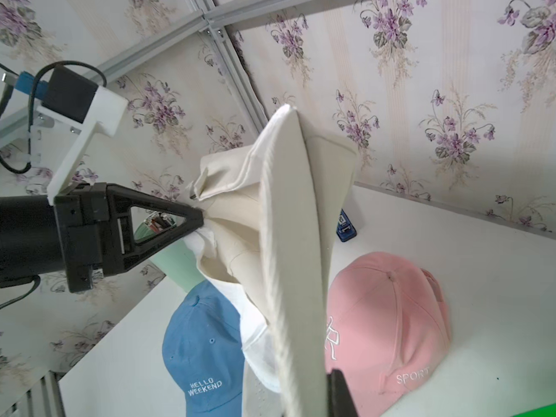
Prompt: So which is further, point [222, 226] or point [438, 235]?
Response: Point [438, 235]

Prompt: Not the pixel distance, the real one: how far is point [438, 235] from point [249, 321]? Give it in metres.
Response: Approximately 0.403 meters

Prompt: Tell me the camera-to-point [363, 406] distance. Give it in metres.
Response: Approximately 0.344 meters

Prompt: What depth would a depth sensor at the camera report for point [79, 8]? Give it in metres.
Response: Approximately 0.587 meters

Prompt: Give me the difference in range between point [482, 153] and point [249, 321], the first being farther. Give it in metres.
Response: Approximately 0.199 meters

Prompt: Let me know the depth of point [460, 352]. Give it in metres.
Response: Approximately 0.348 meters

